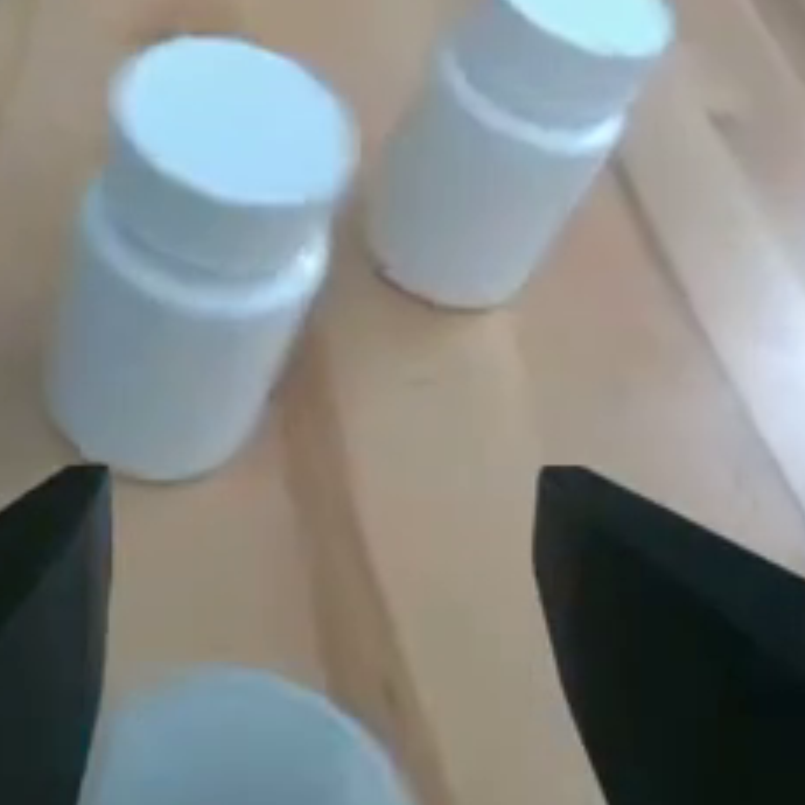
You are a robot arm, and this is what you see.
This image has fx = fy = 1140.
Is the claim 'the white cap at (236, 145) is not on the left side of the photo' correct? No.
With columns numbered from the left edge, is the column shift that would bring the white cap at (236, 145) to the centre positive or negative? Positive.
If this photo were rotated a quarter turn anticlockwise, which part would the bottle at (197, 267) end up in, bottom or top? Bottom.
